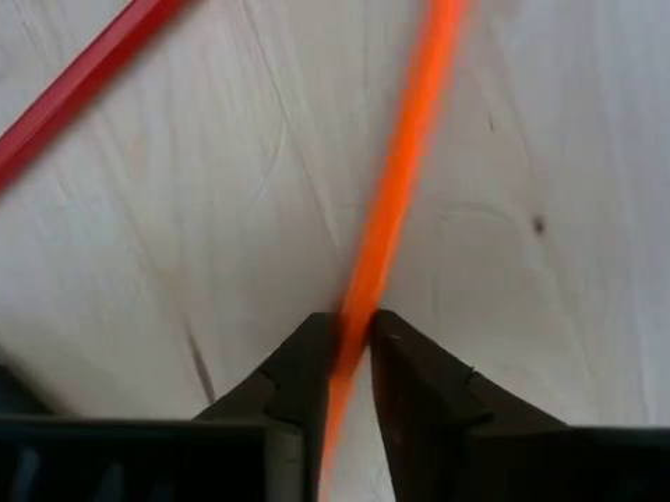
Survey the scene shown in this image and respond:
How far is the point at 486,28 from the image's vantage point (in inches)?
3.49

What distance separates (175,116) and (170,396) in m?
0.065

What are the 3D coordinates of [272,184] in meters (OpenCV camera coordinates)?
(-0.013, -0.014, 0.095)

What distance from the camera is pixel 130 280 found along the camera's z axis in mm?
100

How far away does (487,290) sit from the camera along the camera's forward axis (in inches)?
3.90

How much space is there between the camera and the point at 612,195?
0.311 ft

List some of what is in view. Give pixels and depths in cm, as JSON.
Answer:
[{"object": "orange pencil", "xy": [401, 168], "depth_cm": 9.4}, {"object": "red pencil", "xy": [53, 115], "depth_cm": 9.0}]

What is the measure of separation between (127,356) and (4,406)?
2.9cm

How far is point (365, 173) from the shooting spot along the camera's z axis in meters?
0.095

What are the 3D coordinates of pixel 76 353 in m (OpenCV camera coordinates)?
(-0.062, 0.025, 0.104)

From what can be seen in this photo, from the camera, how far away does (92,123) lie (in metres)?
0.093

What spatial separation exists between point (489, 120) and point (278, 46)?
45 mm

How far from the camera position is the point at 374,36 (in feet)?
0.293

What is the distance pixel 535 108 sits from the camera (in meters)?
0.092
